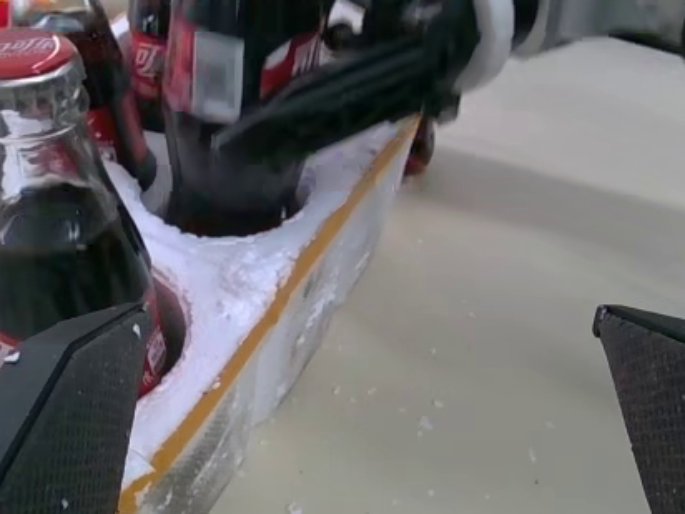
Measured point to point, the surface at (444,59) and the front-row well at (220,198) are 0.092 metres apart.
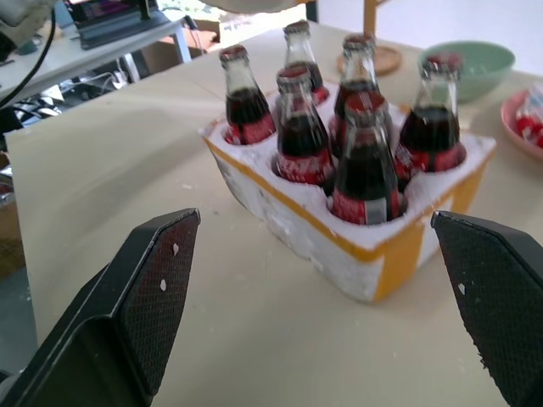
Measured point to point, the surface at (170,253) and the surface at (401,137) are 0.251 metres apart.
